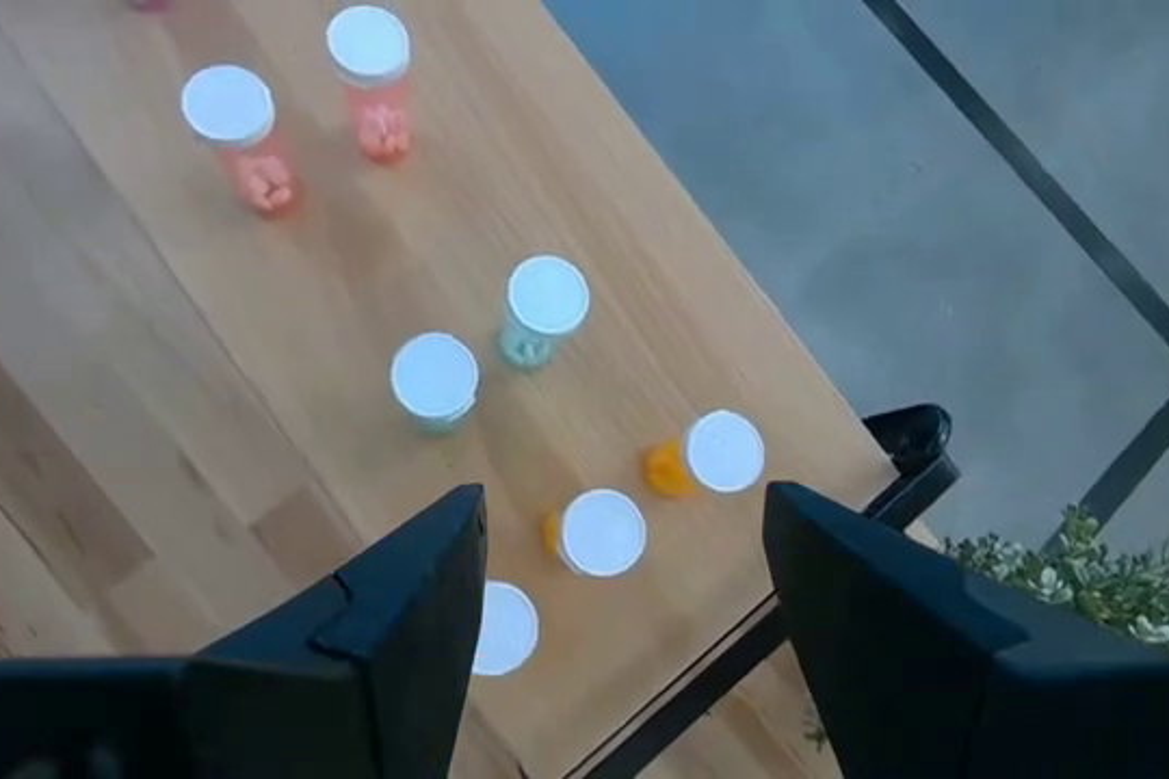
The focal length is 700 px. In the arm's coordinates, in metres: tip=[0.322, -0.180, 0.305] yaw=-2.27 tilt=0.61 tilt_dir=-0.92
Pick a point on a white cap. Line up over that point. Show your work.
White cap: at (226, 96)
Going straight down, the gripper lands at: (531, 539)
Error right in the image ≈ -0.106 m
Error up in the image ≈ 0.133 m
Image right, in the arm's axes = (cos(yaw), sin(yaw)) = (cos(-2.27), sin(-2.27)) = (-0.644, -0.765)
Image up, in the arm's axes = (-sin(yaw), cos(yaw)) = (0.765, -0.644)
Move = error right × image right + error up × image up = -0.106 × (-0.644, -0.765) + 0.133 × (0.765, -0.644) = (0.170, -0.005) m
New position = tip + move = (0.322, -0.180) + (0.170, -0.005) = (0.492, -0.185) m
Length of the move = √(0.170² + (-0.005)²) = 0.170 m
Lined up before moving (within 0.02 m)? 0.170 ≥ 0.02, so no
